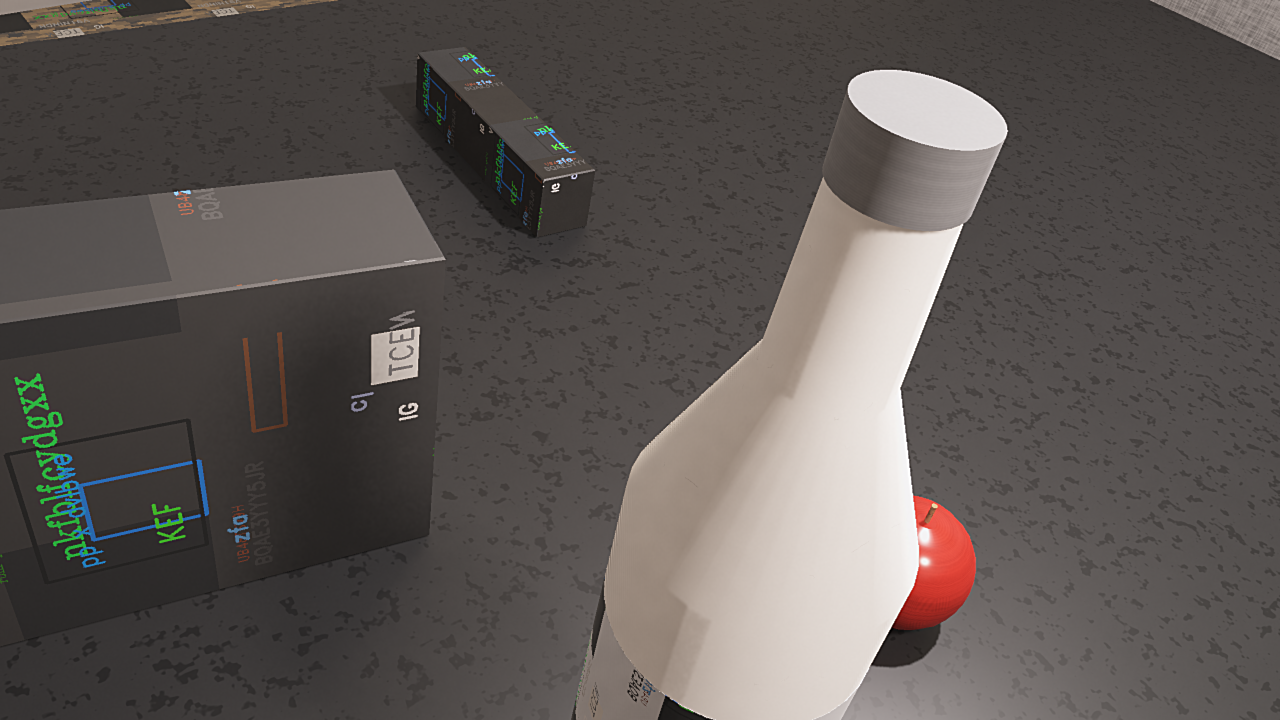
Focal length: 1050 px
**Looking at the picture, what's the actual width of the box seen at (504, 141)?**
around 5.4 cm

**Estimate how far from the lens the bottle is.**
around 22.6 cm

